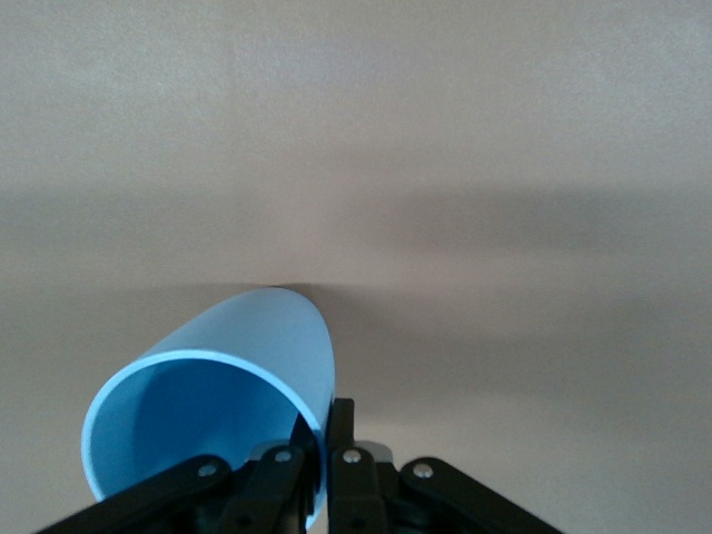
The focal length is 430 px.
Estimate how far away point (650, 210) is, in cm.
20.8
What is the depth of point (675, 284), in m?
0.22
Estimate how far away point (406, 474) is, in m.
0.11
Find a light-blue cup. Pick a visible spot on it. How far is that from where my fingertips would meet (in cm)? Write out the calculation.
Where the fingertips would meet: at (330, 425), depth ~ 16.4 cm
Light-blue cup: at (224, 388), depth ~ 20.4 cm
Ahead = object depth - fingertip depth = 20.4 - 16.4 = 4.0 cm
Right of the fingertips ~ -5.3 cm
Down from the fingertips ~ -0.3 cm
Total distance = sqrt(ahead**2 + right**2 + down**2) = sqrt(4.0**2 + (-5.3)**2 + (-0.3)**2) = 6.6 cm
